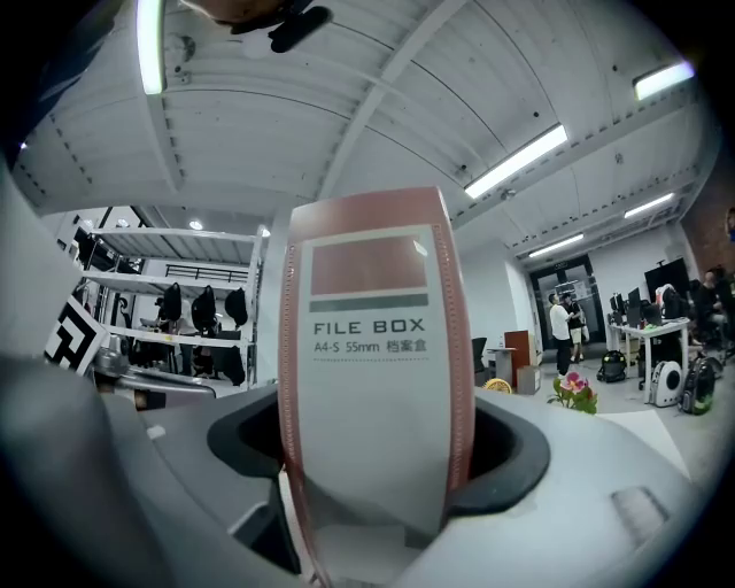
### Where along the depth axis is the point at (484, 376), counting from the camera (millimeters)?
Close to 2607 mm.

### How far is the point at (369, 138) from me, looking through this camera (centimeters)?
About 136.2 cm.

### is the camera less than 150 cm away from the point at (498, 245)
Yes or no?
no

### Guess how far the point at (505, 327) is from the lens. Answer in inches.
The depth is 102.4 in.

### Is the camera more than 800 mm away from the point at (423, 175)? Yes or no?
yes

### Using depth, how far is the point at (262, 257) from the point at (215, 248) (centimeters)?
Around 50.8 cm.

